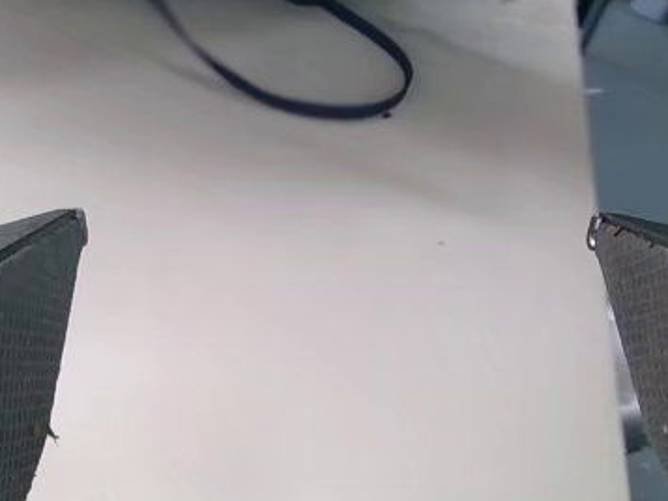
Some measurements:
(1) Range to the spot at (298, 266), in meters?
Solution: 0.295 m.
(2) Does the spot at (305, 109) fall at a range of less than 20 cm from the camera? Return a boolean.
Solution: False
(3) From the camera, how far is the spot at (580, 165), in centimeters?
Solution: 37.6 cm.
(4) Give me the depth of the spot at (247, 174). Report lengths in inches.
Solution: 12.5 in.
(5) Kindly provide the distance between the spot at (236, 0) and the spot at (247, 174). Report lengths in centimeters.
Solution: 12.7 cm.
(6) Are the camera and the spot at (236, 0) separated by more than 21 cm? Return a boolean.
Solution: True
